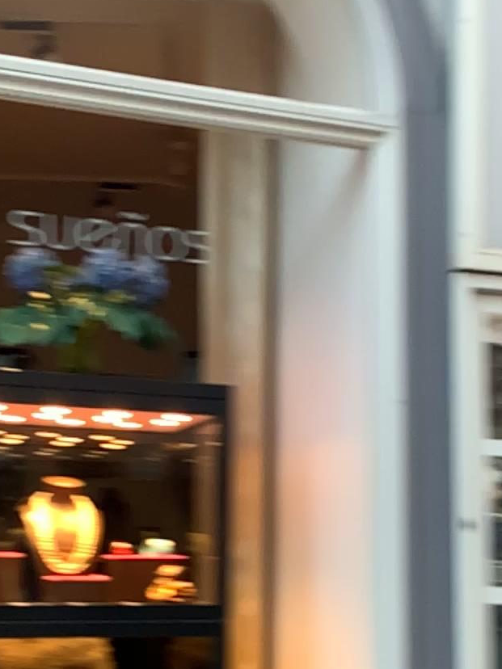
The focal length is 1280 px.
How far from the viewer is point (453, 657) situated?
12.7 ft

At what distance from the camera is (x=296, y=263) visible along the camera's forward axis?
15.2 ft

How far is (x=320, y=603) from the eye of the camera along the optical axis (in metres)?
4.21

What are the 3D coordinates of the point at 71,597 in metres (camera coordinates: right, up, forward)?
(-0.58, -0.85, 4.11)

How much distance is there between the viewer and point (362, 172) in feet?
13.9

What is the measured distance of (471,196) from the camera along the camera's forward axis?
4.12 metres

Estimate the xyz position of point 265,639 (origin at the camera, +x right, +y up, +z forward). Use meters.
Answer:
(0.05, -1.04, 4.34)

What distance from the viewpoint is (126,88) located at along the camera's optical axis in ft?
13.0

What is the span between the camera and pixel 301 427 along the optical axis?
14.5ft

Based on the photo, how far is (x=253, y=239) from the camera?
185 inches

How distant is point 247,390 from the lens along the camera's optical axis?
4478mm
